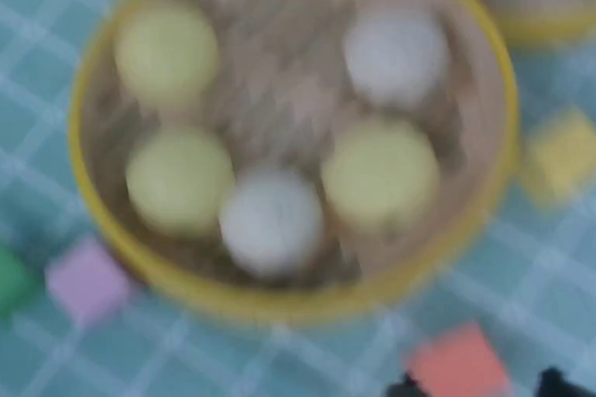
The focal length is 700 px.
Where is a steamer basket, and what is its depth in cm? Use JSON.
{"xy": [281, 100], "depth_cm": 41.5}
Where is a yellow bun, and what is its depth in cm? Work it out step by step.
Pixel: (381, 178)
Edges: (323, 187), (436, 161)
Span in the image = sqrt((436 - 323)^2 + (187 - 161)^2) = 116 px
Actual span: about 5.9 cm
Depth = focal length * actual span / span in the image = 700 * 5.9 / 116 = 35.6 cm
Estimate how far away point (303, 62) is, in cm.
41.8
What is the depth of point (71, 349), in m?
0.42
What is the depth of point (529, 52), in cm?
41.5
